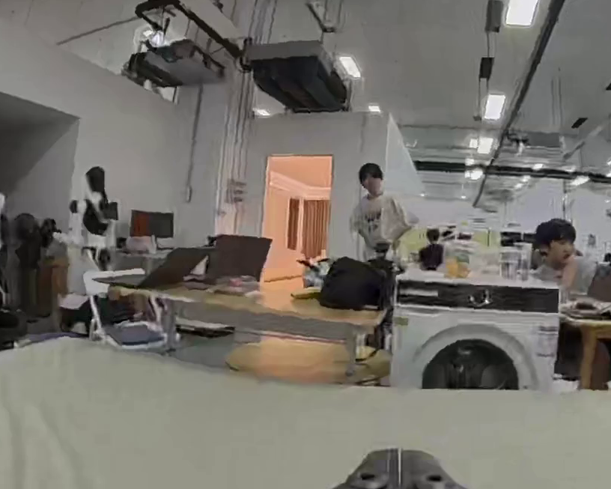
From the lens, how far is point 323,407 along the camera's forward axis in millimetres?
935

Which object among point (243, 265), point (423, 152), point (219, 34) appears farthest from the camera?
point (423, 152)

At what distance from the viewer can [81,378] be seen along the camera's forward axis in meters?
0.981

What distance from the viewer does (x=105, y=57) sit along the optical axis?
5873 mm

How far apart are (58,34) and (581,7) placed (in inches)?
329.08

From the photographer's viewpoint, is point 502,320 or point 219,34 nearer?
point 502,320

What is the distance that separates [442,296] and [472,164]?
22.272 feet

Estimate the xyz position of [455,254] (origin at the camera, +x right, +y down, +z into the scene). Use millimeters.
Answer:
(579, 38, 1578)

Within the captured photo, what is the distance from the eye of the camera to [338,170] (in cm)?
655.5

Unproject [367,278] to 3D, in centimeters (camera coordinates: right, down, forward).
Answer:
(20.7, 11.6, 142.1)

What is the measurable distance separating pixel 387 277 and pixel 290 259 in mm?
5402

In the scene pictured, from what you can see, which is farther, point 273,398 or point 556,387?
point 556,387

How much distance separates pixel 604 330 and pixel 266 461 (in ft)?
3.901

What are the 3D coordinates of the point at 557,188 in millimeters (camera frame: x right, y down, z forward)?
(4575, -1105, 6843)

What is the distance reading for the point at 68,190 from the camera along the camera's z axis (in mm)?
4724

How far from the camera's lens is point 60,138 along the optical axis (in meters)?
4.809

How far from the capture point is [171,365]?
119.7 centimetres

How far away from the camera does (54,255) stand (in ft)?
14.879

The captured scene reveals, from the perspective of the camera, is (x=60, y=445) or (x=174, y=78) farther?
(x=174, y=78)

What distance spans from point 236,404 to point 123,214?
518.1cm

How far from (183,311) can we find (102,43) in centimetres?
629.3

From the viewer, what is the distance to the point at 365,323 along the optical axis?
127.4 cm

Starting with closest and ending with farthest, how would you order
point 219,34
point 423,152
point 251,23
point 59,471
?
point 59,471 < point 219,34 < point 251,23 < point 423,152
